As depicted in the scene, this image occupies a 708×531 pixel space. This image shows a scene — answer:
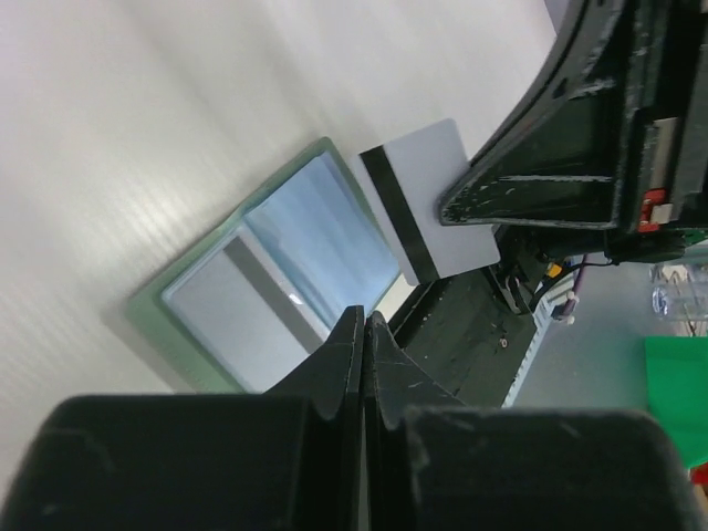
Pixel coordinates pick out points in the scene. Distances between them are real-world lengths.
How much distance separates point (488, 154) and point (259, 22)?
157 millimetres

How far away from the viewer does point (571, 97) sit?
17.0cm

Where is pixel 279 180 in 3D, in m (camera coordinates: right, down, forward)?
(-0.046, -0.049, 0.246)

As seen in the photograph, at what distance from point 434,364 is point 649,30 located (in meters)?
0.23

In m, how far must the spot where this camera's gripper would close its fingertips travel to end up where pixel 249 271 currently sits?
0.09

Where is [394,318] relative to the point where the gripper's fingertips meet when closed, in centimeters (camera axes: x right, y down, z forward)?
(2.3, 1.7, 14.9)

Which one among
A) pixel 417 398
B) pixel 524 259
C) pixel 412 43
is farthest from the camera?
pixel 524 259

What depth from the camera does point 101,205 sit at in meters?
0.19

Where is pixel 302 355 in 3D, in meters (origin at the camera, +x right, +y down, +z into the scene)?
(-0.031, 0.048, 0.233)

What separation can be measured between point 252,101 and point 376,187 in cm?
9.0

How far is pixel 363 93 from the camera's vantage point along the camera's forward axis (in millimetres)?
300

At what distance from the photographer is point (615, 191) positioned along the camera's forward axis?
0.601ft

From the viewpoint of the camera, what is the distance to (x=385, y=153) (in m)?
0.21

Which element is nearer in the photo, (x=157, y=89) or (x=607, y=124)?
(x=607, y=124)

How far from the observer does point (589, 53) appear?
6.25 inches

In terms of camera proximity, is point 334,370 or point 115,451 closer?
point 115,451

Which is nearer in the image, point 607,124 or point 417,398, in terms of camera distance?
point 417,398

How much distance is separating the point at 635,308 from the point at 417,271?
1.690ft

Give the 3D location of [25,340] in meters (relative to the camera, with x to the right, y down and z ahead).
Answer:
(-0.129, 0.029, 0.166)

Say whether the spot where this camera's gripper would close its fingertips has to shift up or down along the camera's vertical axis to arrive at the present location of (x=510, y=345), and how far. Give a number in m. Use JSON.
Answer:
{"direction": "down", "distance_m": 0.050}

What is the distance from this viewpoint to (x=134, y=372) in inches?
7.45

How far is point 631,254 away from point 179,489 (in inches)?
14.87

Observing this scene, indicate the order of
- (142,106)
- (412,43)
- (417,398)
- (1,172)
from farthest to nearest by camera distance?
(412,43) > (142,106) > (1,172) > (417,398)

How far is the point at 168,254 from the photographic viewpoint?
0.670 ft

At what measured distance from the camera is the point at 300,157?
0.26 metres

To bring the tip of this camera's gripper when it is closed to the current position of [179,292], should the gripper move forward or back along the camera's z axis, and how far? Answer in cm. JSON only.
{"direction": "forward", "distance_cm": 4.0}

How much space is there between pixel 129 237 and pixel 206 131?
6.8 cm
